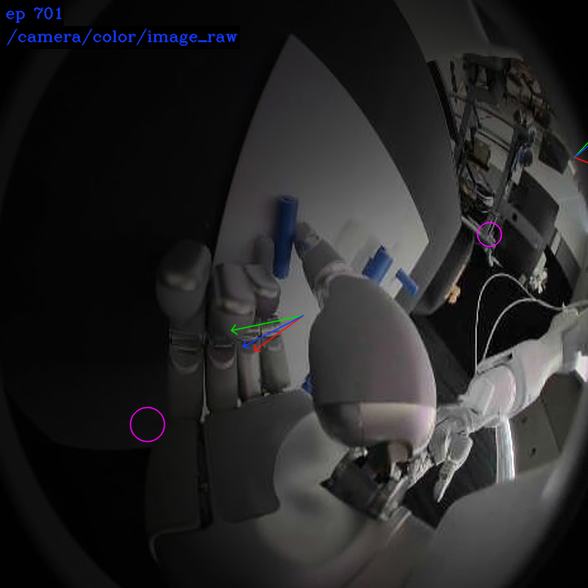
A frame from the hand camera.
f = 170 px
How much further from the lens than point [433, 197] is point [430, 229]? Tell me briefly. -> Point [430, 229] sits 5.9 cm further back.
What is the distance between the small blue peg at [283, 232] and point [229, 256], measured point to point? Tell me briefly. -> About 4.1 cm.
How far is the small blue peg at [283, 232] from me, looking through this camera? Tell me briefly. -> I'd estimate 10.7 cm.
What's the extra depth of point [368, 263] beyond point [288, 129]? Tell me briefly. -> Point [368, 263] is farther by 9.7 cm.
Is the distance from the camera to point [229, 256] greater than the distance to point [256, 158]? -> yep
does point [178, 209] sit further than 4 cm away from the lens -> yep
